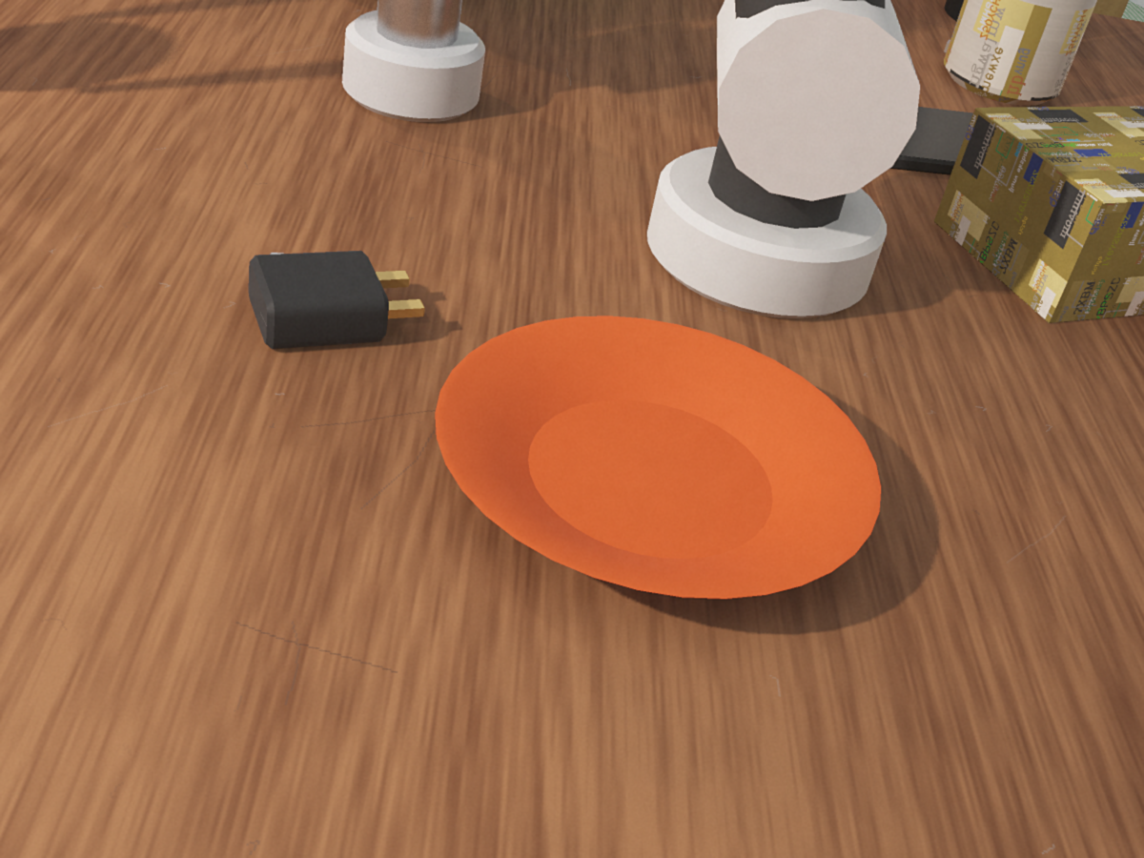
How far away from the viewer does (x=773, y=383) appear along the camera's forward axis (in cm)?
51.9

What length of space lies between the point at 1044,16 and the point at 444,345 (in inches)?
19.49

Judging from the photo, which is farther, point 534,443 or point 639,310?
point 639,310

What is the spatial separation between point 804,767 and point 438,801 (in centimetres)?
10.7

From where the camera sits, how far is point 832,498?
472 mm

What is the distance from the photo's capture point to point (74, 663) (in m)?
0.375

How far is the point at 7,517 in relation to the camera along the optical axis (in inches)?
16.41

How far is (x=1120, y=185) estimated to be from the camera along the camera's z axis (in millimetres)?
611

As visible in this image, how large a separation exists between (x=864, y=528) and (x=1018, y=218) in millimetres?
260

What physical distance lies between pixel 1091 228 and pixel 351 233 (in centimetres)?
32.9

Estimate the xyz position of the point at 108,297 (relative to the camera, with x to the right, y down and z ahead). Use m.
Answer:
(-0.180, -0.051, 0.521)

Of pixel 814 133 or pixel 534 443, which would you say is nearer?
pixel 534 443

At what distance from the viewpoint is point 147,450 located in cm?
45.3

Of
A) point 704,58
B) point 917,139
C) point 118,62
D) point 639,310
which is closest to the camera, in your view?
point 639,310

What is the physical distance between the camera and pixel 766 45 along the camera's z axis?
0.528 m

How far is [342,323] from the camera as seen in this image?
0.511 metres

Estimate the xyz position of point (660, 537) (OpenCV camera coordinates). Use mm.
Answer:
(30, 37, 455)
